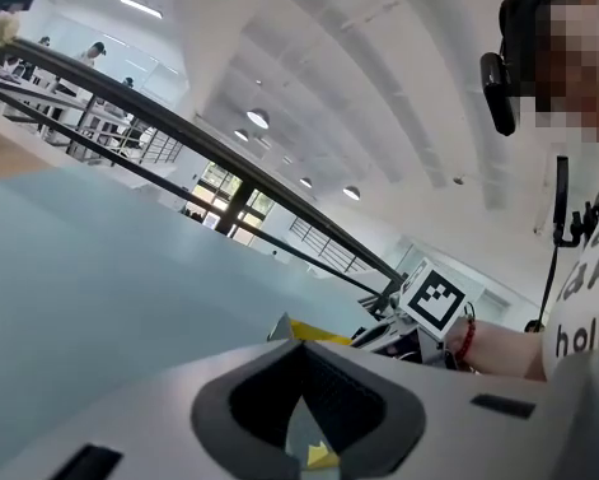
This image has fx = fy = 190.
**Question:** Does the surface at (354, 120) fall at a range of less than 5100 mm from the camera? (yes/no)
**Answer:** Yes.

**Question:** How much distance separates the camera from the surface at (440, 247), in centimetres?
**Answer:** Roughly 371.7 cm.

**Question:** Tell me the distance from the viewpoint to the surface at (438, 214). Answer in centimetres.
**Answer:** Roughly 395.6 cm.

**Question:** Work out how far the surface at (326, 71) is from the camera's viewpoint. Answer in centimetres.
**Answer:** Roughly 298.6 cm.

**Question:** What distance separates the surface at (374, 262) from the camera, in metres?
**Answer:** Roughly 1.294 m.

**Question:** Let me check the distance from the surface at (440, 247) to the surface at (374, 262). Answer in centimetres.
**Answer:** Roughly 357.7 cm.

